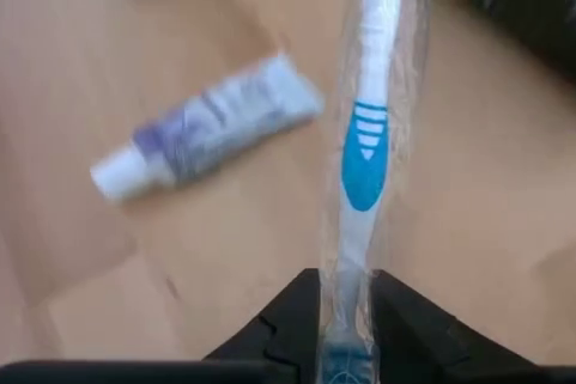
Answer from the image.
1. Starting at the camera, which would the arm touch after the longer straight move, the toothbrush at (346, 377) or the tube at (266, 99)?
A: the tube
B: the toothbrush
A: the tube
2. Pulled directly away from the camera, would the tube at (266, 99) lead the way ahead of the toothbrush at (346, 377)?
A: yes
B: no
A: yes
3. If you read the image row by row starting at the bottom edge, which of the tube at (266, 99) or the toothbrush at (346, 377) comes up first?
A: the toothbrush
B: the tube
A: the toothbrush
